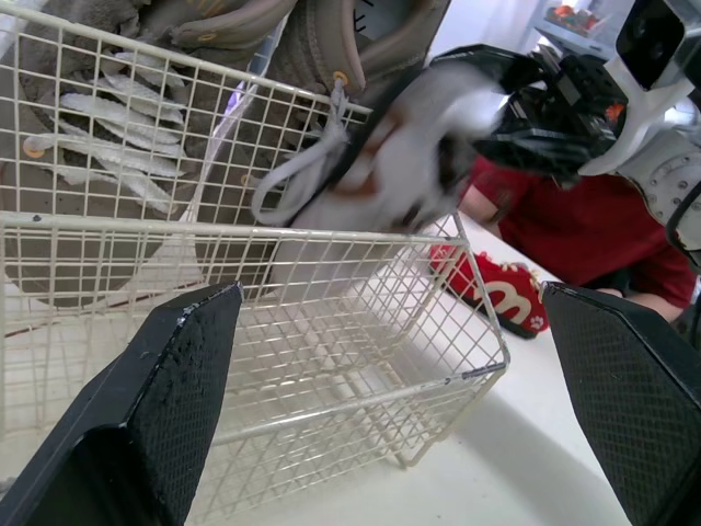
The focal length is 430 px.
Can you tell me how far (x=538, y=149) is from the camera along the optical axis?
214 mm

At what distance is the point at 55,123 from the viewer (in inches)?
6.61

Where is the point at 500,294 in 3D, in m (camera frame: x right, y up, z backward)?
(0.161, -0.037, -0.479)

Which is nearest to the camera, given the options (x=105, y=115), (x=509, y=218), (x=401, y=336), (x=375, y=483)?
(x=105, y=115)

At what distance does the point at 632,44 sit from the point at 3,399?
35.5cm

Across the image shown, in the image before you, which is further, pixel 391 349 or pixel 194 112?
pixel 391 349

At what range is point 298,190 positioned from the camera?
8.66 inches

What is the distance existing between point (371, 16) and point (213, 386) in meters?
0.187

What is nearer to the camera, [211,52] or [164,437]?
[164,437]

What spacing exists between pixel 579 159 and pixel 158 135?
208 millimetres

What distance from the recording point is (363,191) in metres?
0.210

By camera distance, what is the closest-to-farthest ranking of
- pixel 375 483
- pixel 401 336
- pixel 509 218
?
pixel 375 483
pixel 401 336
pixel 509 218

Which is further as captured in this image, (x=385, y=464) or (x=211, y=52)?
(x=385, y=464)

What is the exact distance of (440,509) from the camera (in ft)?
0.851

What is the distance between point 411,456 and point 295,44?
0.818 feet

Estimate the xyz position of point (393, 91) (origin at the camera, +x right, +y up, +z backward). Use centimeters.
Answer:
(1.9, 8.2, -20.9)

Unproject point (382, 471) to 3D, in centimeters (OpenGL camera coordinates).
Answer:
(1.7, -12.9, -26.3)

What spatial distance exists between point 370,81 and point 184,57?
0.092m

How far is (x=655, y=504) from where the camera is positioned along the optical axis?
0.207 feet

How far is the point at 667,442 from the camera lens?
61 millimetres

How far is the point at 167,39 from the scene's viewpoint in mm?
164

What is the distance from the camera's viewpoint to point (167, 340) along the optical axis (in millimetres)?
67

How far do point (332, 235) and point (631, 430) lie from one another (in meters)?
0.153
